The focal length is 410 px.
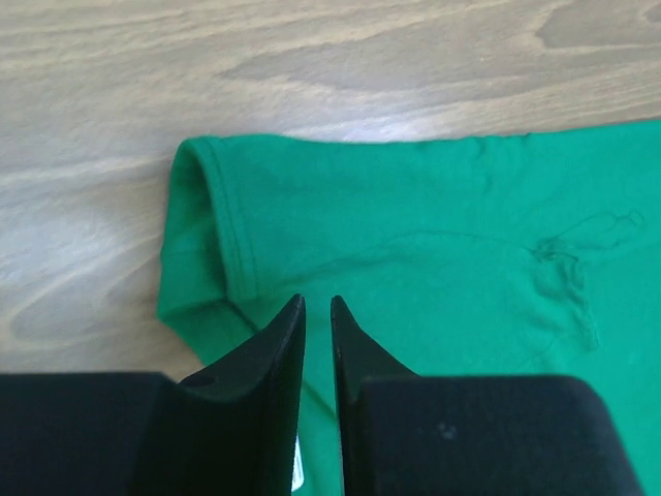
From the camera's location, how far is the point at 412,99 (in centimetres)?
20.8

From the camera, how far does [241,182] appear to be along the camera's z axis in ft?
0.553

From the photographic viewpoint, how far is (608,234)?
0.882 feet

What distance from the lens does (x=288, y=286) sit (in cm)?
18.3

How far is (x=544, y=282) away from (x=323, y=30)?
19.0 centimetres

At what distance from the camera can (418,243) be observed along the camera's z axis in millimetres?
209

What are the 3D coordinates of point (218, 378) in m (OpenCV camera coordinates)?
(-0.021, 0.023, 0.075)

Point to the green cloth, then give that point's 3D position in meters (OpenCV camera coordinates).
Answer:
(434, 227), at (0.053, -0.013, 0.213)

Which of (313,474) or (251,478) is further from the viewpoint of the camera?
(313,474)

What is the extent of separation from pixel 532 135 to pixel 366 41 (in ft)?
0.370

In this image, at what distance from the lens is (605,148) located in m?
0.261

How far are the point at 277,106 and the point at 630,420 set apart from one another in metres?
0.335

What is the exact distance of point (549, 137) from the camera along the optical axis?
0.786 ft

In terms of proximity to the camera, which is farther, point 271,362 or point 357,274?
point 357,274

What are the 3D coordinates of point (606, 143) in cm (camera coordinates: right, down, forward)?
(17.9, -7.2, 26.1)

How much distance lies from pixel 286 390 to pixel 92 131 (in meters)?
0.127

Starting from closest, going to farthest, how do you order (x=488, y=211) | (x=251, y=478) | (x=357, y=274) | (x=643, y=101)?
(x=251, y=478) → (x=357, y=274) → (x=488, y=211) → (x=643, y=101)

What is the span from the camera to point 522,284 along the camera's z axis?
0.239m
